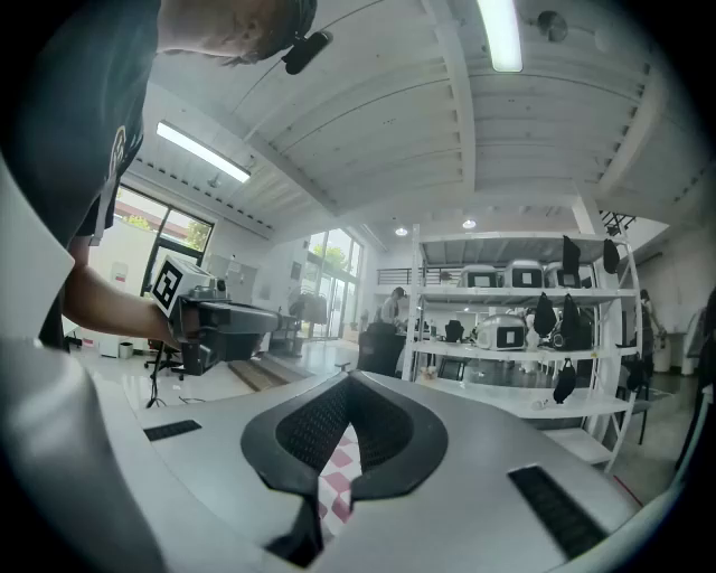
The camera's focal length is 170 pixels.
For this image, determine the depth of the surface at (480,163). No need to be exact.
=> 138 cm
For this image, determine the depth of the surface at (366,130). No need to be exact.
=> 132 cm
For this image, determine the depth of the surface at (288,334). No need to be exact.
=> 395 cm
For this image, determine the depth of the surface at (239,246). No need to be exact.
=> 308 cm
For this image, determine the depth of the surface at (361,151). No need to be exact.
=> 159 cm
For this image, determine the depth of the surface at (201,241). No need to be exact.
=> 255 cm
